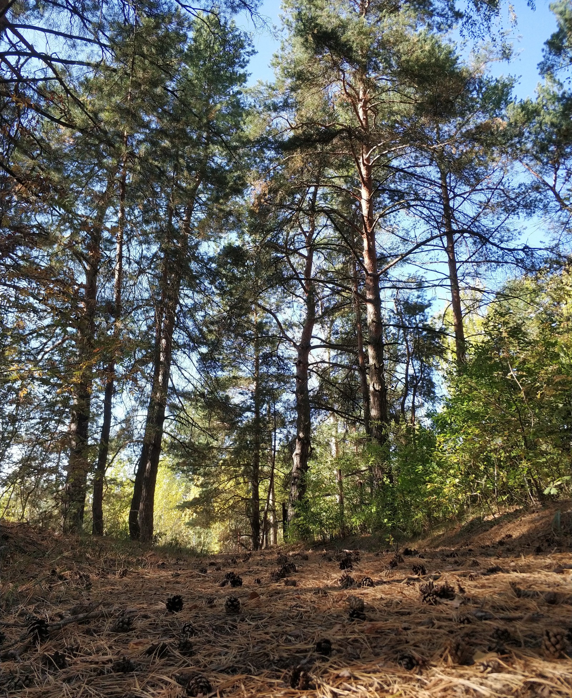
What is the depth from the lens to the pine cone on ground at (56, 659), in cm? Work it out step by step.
Edge pixels: (41, 660), (67, 660)
True span across the line of sight ≈ 12.0 cm
Span in the image = 67 - 41 = 26 px
Focal length ≈ 440 px
Distance from the camera = focal length * true span / span in the image = 440 * 12.0 / 26 = 203.1 cm
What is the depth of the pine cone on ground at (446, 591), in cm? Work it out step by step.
Edge pixels: (434, 592), (455, 592)
True span across the line of sight ≈ 11.7 cm
Span in the image = 455 - 434 = 21 px
Distance from the camera = focal length * true span / span in the image = 440 * 11.7 / 21 = 245.1 cm
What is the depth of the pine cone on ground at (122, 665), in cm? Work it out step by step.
Edge pixels: (110, 666), (135, 663)
True span across the line of sight ≈ 11.0 cm
Span in the image = sqrt((135 - 110)^2 + (666 - 663)^2) = 25 px
Distance from the camera = focal length * true span / span in the image = 440 * 11.0 / 25 = 193.6 cm
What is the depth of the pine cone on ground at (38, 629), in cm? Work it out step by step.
Edge pixels: (34, 618), (34, 644)
True span across the line of sight ≈ 13.9 cm
Span in the image = 644 - 618 = 26 px
Distance from the camera = focal length * true span / span in the image = 440 * 13.9 / 26 = 235.2 cm
